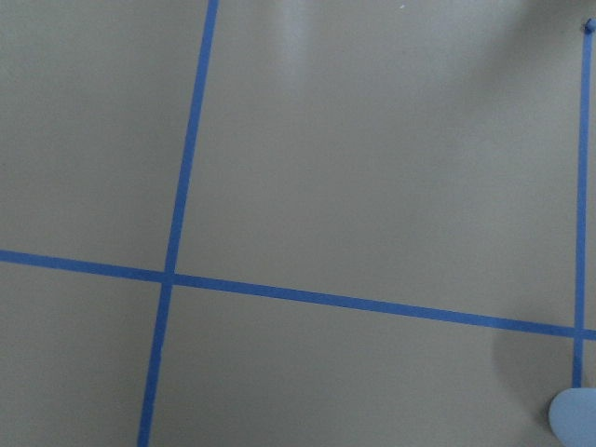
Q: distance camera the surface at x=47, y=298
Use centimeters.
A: roughly 39.0 centimeters
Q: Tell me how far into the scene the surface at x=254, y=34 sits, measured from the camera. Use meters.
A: roughly 0.433 meters
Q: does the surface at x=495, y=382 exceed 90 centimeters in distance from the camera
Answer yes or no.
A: no
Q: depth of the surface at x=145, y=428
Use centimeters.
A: roughly 38.3 centimeters
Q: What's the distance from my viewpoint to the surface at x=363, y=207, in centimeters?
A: roughly 42.2 centimeters
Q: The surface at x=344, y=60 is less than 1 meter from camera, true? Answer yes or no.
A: yes
